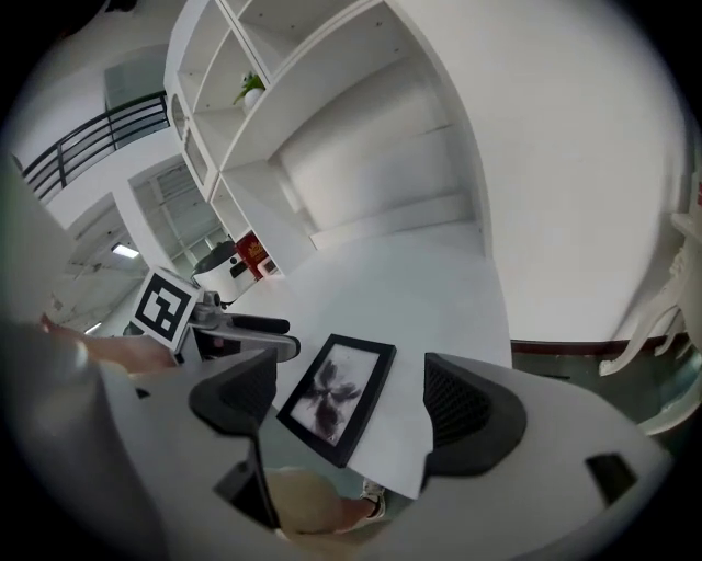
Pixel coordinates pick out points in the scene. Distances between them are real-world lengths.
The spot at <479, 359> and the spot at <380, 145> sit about 23.3 in from each other.
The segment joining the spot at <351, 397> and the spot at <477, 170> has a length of 15.3 in.
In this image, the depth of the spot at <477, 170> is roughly 8.3 in.
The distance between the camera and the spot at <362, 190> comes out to 22.6 in.
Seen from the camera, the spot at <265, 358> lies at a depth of 2.8 in.
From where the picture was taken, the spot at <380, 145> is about 17.4 in away.
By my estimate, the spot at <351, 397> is 6.7 in from the camera.
